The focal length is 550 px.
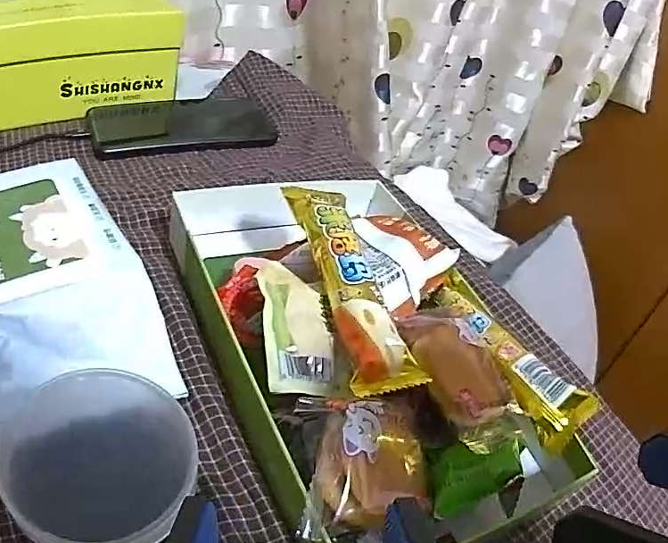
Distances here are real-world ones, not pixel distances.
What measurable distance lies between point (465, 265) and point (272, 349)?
212 millimetres

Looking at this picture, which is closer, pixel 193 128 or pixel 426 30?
pixel 193 128

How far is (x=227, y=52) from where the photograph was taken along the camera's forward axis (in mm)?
649

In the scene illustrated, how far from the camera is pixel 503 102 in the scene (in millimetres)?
891

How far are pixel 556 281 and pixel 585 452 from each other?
1.994 ft

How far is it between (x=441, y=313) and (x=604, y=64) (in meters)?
0.76

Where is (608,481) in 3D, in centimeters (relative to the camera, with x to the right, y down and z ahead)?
(16.5, 11.6, 27.7)

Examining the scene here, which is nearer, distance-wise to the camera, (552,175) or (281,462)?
(281,462)

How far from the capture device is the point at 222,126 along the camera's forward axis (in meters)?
0.47

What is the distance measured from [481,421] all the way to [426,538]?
0.14 m

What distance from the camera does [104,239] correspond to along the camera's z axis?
0.773 ft

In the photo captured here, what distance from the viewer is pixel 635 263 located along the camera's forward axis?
89.1 cm

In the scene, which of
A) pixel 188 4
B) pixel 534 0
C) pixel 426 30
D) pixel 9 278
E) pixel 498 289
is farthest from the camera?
pixel 534 0

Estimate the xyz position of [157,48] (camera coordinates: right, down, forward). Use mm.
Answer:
(-151, -205, 445)

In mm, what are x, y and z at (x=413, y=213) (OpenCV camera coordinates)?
(64, -47, 440)

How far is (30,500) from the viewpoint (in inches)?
5.52

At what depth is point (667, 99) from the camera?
0.78 metres

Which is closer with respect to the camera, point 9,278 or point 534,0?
point 9,278

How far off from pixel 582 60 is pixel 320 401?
816 mm

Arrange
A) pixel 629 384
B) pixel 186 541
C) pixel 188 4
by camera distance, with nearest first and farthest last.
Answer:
pixel 186 541 → pixel 188 4 → pixel 629 384

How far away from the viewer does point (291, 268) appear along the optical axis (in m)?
0.30

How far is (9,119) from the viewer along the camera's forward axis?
0.40 m

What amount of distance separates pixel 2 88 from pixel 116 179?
144mm
